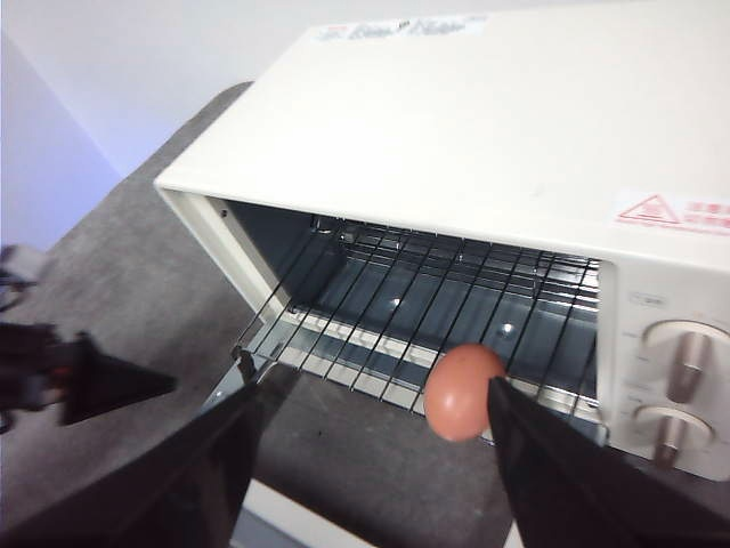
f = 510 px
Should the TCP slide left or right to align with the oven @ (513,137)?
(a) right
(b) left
(a)
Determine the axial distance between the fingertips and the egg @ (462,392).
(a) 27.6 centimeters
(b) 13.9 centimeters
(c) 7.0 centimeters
(b)
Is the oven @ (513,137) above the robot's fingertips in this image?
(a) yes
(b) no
(a)
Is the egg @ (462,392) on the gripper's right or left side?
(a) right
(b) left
(a)
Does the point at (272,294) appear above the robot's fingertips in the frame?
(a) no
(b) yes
(b)
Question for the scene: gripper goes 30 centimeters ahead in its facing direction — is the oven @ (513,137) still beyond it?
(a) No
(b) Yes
(a)
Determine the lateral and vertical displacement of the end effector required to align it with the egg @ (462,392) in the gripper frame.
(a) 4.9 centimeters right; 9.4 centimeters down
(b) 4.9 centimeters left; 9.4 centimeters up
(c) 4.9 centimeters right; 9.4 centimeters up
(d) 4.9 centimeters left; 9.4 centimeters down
(a)
